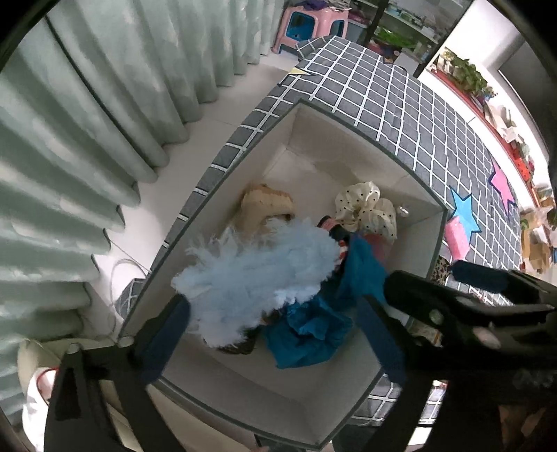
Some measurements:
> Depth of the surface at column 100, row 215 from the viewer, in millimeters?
Maybe 604 mm.
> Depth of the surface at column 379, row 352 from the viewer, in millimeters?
Maybe 77 mm.
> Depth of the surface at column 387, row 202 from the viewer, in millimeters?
Maybe 228 mm.
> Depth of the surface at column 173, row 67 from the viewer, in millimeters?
Maybe 526 mm.
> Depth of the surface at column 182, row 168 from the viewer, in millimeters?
Maybe 839 mm.
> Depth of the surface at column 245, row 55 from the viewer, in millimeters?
Maybe 859 mm.
